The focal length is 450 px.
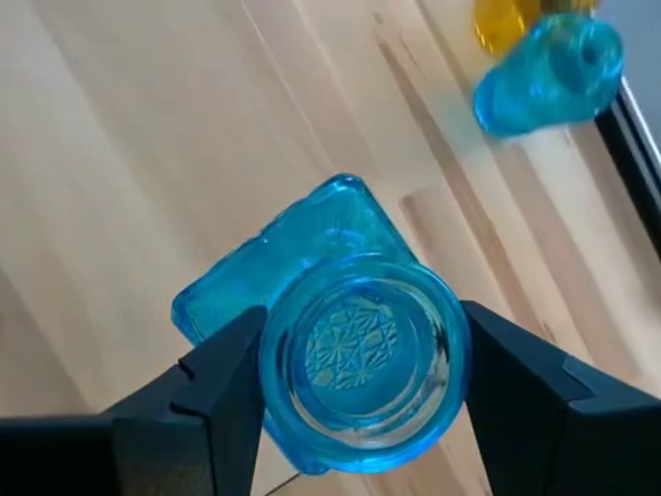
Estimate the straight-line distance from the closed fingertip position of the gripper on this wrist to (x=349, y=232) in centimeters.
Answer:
2.7

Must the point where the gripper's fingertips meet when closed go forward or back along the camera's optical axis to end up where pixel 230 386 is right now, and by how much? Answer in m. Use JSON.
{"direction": "back", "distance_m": 0.041}

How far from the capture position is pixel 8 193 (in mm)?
247

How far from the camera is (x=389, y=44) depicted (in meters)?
0.342

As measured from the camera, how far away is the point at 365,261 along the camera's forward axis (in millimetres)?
94

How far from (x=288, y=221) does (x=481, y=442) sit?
70 millimetres

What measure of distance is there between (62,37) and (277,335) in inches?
10.23

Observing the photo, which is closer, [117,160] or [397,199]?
[117,160]

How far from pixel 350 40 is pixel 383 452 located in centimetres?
31.4

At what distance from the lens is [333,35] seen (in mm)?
333

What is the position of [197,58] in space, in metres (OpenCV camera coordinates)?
(-0.081, -0.116, 0.270)

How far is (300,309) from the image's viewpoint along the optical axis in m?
0.092

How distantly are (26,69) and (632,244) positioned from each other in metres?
0.461

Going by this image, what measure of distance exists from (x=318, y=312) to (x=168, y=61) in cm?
23.5

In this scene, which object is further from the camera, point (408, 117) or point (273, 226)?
point (408, 117)

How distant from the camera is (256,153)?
27.7cm

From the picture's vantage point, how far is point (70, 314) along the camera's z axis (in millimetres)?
253

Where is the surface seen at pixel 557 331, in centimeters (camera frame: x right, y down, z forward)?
(18.4, 6.8, 36.8)

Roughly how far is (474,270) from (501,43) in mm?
179

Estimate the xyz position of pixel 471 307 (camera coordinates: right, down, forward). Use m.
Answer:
(0.031, 0.013, 0.099)

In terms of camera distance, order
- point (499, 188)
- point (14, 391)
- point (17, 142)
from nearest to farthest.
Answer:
point (17, 142), point (14, 391), point (499, 188)

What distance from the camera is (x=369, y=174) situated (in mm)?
337

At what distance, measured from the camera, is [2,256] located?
24.6 centimetres

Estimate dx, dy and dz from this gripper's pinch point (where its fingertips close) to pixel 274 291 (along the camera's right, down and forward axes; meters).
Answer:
(-0.022, -0.007, 0.008)

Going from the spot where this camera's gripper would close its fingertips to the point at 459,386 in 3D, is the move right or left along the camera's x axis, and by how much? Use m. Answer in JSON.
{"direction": "right", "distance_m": 0.019}

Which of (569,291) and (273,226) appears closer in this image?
(273,226)

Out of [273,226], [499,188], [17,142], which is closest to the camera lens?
[273,226]
